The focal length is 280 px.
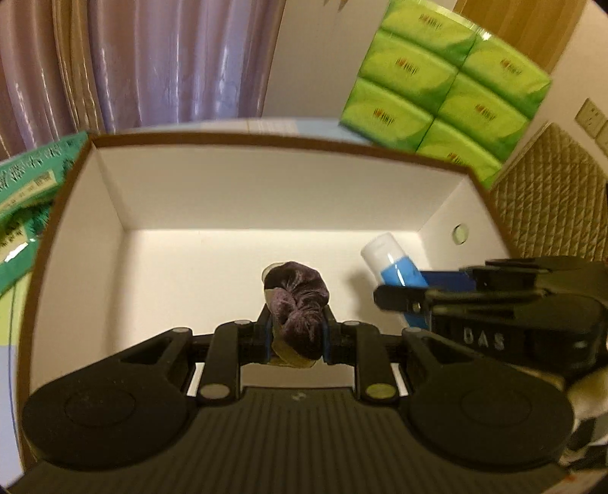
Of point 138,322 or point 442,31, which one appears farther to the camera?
point 442,31

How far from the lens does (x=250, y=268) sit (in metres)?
0.255

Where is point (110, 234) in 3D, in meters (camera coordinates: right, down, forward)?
(-0.163, -0.007, 0.206)

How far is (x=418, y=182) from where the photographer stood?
248 millimetres

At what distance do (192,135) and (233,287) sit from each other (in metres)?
0.132

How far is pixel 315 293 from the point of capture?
5.40 inches

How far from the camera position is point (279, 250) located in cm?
27.4

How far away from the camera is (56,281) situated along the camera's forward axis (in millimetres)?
116

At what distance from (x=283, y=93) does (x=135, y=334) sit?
1.064 metres

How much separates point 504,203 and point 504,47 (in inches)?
22.70

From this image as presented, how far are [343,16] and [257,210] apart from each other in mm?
662

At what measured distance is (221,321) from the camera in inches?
8.75

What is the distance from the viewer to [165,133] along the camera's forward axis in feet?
0.557

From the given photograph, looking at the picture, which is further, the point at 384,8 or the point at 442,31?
the point at 384,8

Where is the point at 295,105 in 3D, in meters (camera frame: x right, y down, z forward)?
(-0.011, -0.507, 0.966)

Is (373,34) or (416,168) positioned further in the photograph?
(373,34)

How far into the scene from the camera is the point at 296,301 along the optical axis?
0.133m

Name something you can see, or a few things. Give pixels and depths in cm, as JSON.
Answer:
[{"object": "green tissue multipack", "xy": [444, 87], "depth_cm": 31.7}, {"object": "dark purple velvet scrunchie", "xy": [298, 299], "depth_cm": 13.4}, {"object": "open box", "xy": [244, 197], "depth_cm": 23.6}]
